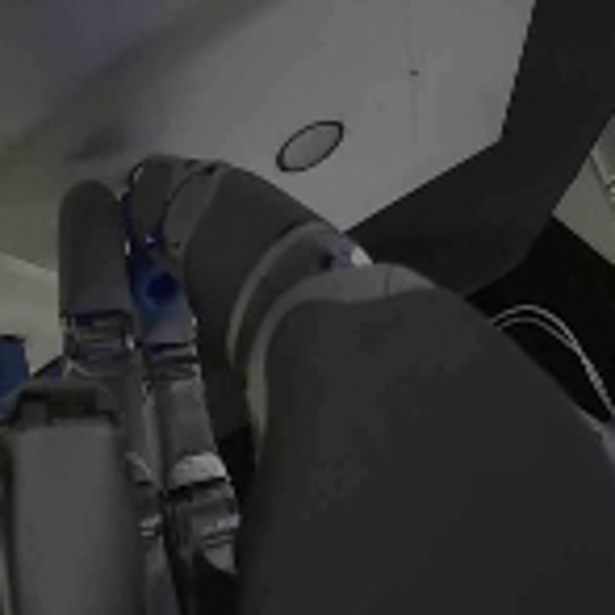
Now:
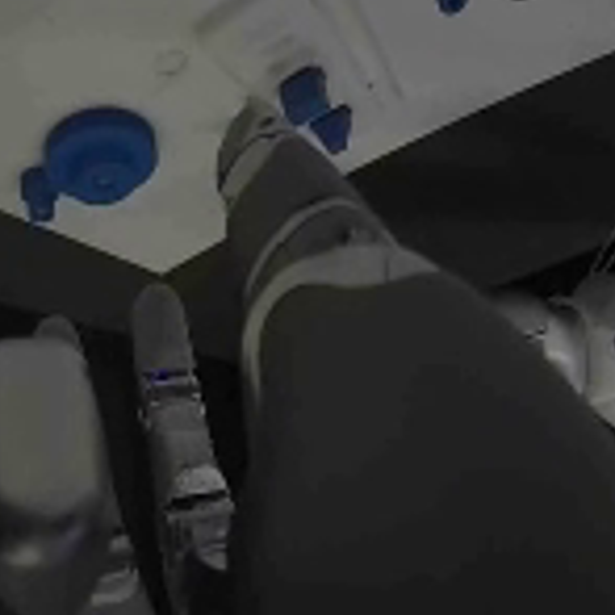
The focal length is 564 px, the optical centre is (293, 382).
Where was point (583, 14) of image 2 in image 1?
[408, 148]
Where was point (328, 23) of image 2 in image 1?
out of view
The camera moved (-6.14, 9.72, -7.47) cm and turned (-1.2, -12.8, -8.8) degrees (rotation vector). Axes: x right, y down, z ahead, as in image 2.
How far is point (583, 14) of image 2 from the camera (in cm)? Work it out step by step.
In image 1: (408, 148)
Lens distortion: too large to triangulate
Estimated depth: about 25.9 cm
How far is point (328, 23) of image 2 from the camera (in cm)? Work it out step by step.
In image 1: out of view, so can't triangulate
Estimated depth: about 23.6 cm
